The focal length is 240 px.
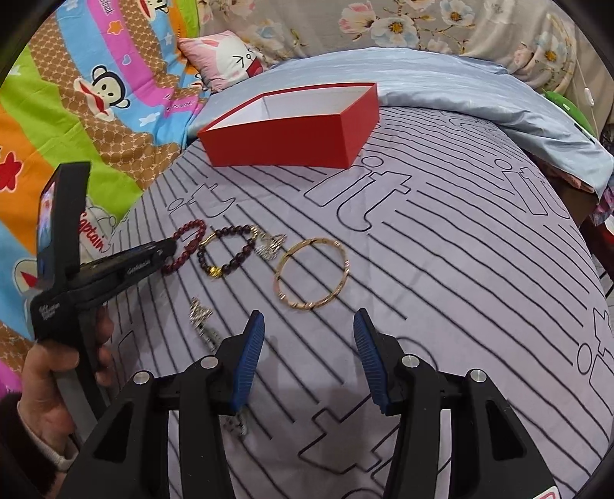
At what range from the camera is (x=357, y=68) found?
55.9 centimetres

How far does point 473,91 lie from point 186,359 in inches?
26.85

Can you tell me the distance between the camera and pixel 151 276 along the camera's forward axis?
0.218 meters

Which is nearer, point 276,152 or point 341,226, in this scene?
point 341,226

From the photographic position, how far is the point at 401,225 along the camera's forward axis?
18.6 cm

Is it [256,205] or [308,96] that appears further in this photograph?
[308,96]

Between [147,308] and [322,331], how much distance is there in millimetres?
171

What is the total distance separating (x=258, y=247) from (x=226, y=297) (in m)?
0.053

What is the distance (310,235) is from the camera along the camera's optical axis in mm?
201

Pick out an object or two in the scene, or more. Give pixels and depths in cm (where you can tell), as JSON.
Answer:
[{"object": "gold bangle", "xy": [313, 275]}, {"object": "red box", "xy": [291, 134], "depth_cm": 23.9}]

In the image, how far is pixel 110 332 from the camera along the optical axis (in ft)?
0.583

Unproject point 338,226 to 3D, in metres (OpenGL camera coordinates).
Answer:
(0.025, 0.027, -0.200)

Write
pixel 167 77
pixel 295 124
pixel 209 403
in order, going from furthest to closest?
pixel 167 77
pixel 295 124
pixel 209 403

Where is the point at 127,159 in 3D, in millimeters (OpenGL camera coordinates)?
(-417, 227, -395)

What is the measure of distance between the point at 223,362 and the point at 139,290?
198 mm

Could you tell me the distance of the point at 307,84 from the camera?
1.552 feet

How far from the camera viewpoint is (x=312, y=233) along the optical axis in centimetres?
20.2

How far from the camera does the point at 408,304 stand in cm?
14.4
